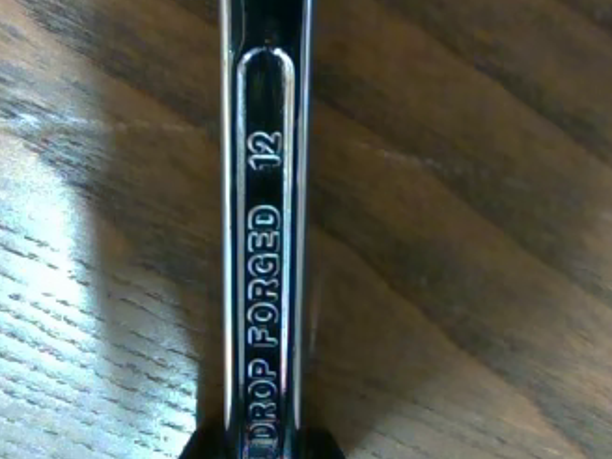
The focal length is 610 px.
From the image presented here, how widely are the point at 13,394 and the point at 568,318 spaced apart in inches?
3.32

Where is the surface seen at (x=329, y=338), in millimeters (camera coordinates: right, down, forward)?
(3, 16, 89)

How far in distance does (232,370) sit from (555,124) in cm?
5.3

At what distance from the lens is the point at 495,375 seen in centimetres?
9.4

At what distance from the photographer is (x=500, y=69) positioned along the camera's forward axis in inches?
2.98

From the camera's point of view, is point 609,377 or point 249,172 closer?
point 249,172

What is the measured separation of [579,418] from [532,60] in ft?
0.190

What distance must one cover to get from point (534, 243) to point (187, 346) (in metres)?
0.051

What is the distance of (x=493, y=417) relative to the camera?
97 mm

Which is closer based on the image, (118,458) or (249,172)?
(249,172)

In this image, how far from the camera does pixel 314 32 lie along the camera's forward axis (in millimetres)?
71

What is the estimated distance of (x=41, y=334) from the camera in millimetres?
86

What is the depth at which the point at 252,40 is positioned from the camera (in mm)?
67

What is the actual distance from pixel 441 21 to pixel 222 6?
0.026 m

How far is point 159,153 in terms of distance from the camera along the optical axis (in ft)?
0.252

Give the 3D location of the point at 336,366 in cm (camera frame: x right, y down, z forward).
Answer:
(0.4, 2.1, 9.1)

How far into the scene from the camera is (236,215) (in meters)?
0.074

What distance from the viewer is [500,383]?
9.5cm

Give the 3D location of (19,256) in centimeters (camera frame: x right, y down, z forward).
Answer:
(-4.0, 0.4, 8.1)

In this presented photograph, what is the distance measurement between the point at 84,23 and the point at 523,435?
3.50 inches
